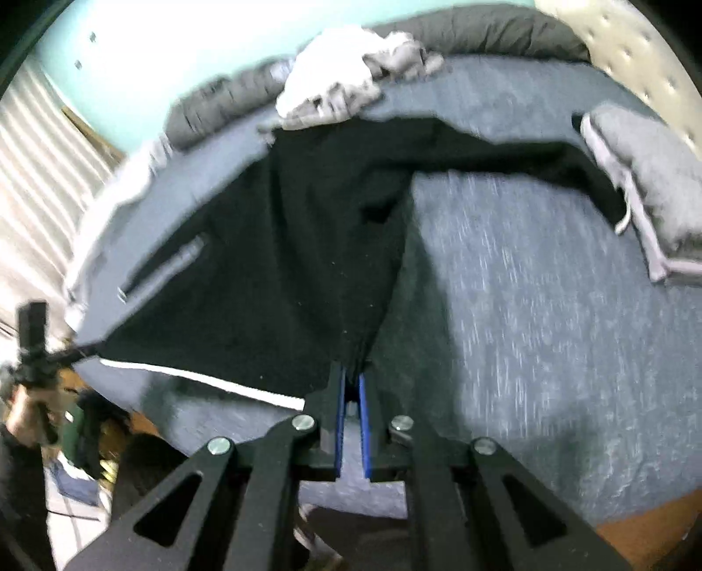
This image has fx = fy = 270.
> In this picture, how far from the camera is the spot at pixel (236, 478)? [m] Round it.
The depth is 0.06 m.
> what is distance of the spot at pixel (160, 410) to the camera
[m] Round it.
0.34 m or so.
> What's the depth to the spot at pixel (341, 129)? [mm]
Estimated at 483 mm.
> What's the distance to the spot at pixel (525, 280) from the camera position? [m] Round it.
The depth is 0.24 m.
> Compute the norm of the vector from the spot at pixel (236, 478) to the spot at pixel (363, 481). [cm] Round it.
My estimate is 19 cm.
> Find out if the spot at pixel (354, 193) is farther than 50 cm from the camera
No.
